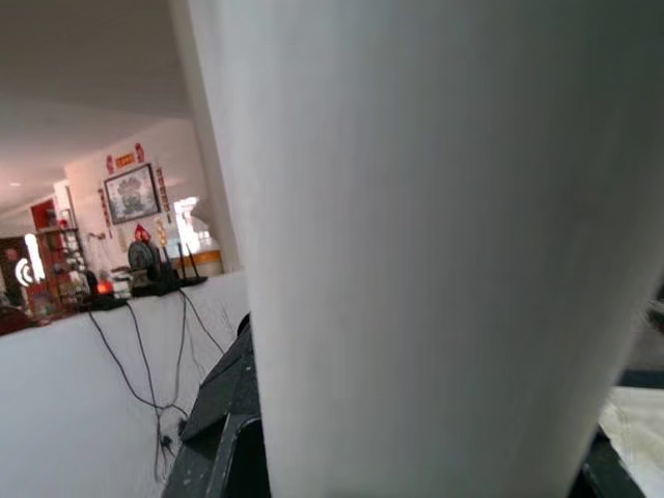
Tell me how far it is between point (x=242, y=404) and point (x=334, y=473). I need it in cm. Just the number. 2.0
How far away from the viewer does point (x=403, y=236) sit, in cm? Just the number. 4.6
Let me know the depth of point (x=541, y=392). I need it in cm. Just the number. 5.2
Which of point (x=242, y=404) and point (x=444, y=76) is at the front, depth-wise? point (x=444, y=76)
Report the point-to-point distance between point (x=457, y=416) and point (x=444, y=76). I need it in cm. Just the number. 4.0
